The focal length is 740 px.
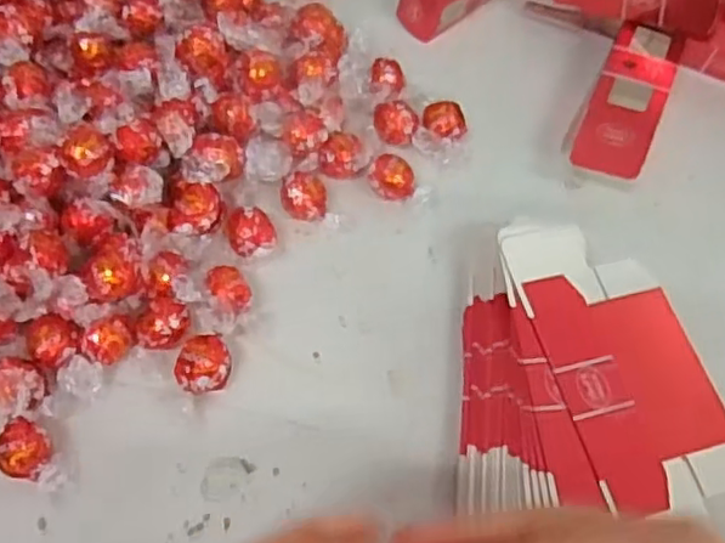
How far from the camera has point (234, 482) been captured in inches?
15.53

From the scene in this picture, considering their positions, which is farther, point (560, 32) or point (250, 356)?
point (560, 32)

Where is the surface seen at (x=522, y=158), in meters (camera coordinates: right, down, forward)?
(0.110, -0.077, 0.505)

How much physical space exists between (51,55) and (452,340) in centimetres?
32.5

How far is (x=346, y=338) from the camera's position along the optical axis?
439 mm

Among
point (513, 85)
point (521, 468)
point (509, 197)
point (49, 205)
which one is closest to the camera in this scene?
point (521, 468)

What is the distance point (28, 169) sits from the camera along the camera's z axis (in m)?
0.41

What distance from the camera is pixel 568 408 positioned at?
1.219 feet

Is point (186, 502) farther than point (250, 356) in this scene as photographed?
No

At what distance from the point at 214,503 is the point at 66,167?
0.20m

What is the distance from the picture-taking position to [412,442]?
40.7 cm

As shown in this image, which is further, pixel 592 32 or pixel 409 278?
pixel 592 32

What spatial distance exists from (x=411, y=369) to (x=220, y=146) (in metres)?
0.17

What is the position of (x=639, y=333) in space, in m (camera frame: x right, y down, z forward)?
(0.147, 0.033, 0.392)

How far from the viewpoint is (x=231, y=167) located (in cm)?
44.3

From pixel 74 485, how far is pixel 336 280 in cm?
18.7

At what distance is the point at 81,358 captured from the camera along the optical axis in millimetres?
403

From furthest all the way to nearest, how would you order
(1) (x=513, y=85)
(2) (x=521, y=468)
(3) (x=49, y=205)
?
1. (1) (x=513, y=85)
2. (3) (x=49, y=205)
3. (2) (x=521, y=468)

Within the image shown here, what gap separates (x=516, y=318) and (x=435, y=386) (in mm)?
64

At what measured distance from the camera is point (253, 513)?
38.7 centimetres

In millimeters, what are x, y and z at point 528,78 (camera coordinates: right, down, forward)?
(121, -141, 539)

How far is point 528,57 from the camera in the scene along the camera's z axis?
21.53 inches

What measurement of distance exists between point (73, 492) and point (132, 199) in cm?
16.2
